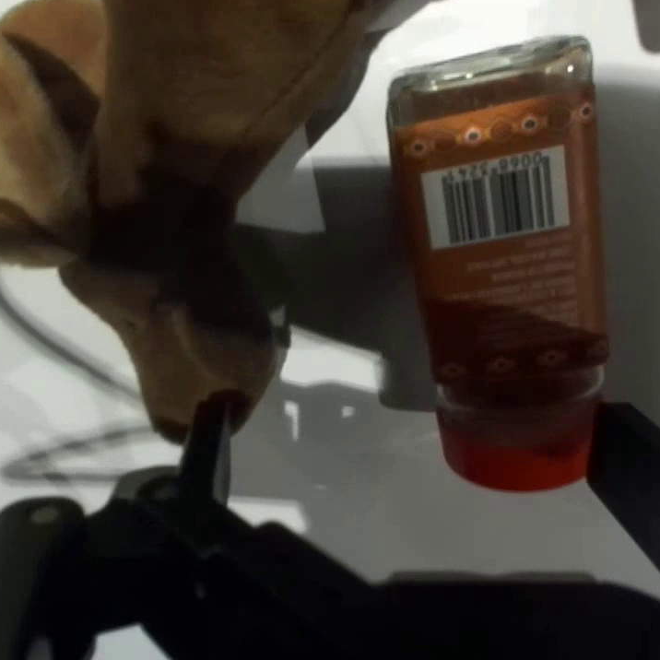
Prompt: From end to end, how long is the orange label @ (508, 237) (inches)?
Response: 2.5 in

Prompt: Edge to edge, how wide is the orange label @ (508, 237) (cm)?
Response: 4.1 cm

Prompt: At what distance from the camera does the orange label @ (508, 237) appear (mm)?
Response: 151 mm

